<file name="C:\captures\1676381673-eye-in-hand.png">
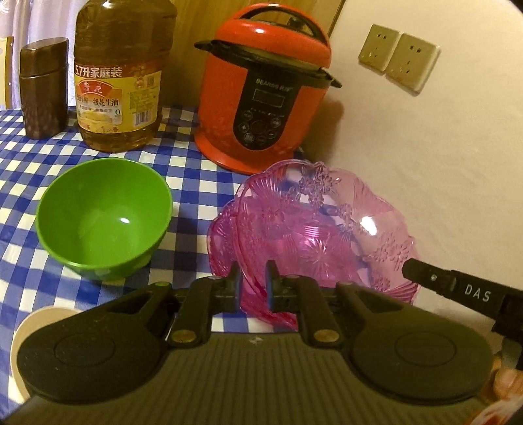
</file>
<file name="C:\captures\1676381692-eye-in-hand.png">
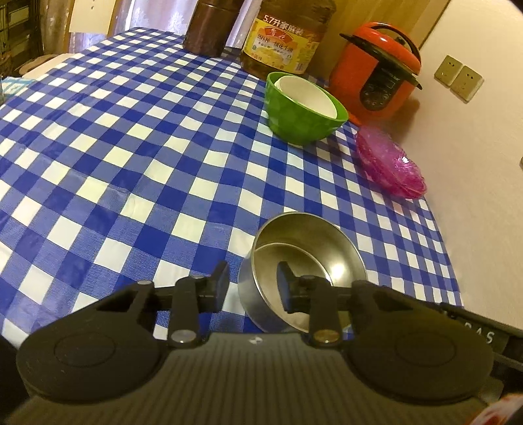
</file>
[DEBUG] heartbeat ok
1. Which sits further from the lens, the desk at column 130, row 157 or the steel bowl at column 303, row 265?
the desk
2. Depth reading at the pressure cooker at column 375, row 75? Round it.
approximately 45 cm
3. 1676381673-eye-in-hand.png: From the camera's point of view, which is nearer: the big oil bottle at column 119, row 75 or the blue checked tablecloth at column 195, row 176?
the big oil bottle
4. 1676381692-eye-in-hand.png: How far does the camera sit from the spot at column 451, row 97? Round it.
approximately 43 cm
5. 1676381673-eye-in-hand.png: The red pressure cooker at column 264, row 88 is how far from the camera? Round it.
approximately 31 cm
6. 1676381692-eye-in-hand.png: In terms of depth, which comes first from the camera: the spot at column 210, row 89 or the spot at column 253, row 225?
the spot at column 253, row 225
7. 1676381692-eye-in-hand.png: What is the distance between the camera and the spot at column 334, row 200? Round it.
approximately 34 cm
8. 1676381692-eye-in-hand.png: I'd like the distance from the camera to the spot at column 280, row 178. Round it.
approximately 32 cm
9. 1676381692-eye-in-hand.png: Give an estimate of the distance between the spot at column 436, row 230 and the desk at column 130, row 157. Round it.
approximately 56 cm
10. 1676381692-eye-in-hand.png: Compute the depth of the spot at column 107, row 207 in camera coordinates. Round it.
approximately 20 cm
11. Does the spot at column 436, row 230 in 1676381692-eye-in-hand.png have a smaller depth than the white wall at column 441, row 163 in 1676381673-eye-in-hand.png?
no
